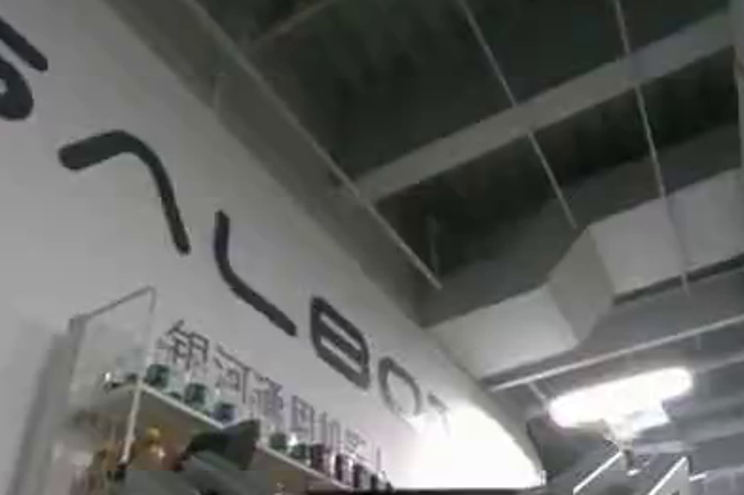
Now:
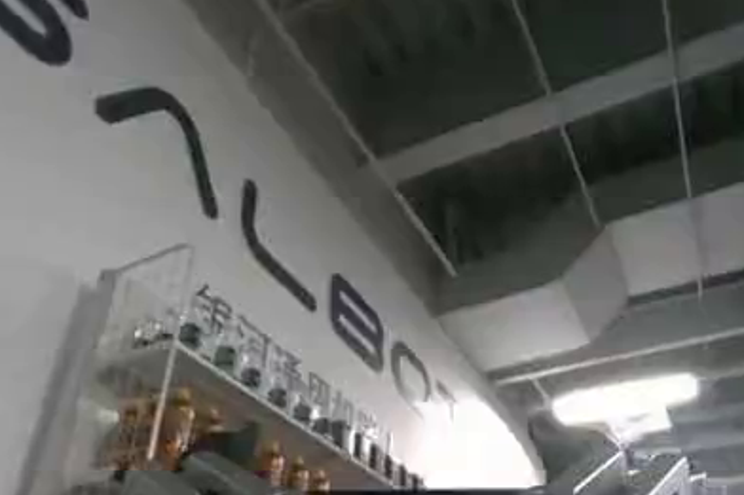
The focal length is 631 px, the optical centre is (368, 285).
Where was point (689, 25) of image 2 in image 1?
[646, 29]
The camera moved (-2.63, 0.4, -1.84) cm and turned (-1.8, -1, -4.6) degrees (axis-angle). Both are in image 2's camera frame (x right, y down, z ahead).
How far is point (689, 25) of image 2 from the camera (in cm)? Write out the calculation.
Same point in image 1: (646, 29)
Lens distortion: small
With the camera's turn undone = (646, 29) rotated by (1.8, 1, 4.6) degrees = (684, 28)
Parallax in x = 684 - 689 = -5 px, too small to triangulate
Depth by eye ~ 241.4 cm
